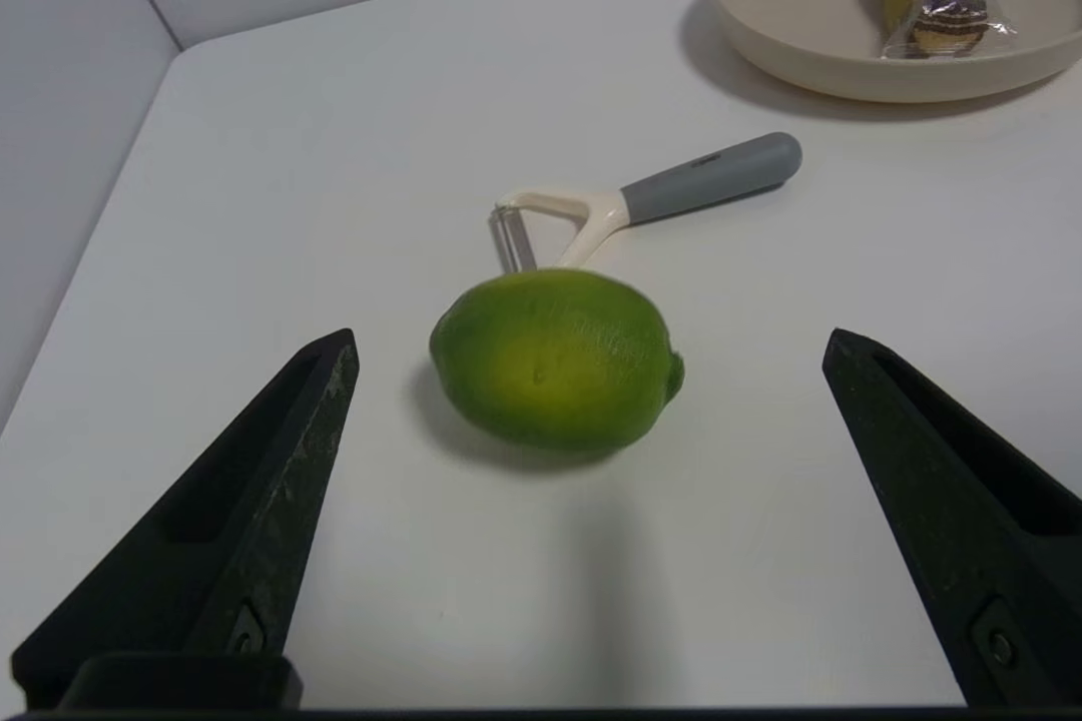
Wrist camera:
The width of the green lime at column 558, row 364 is 6 centimetres.
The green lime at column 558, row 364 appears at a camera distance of 19 centimetres.
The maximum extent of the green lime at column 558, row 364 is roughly 8 centimetres.
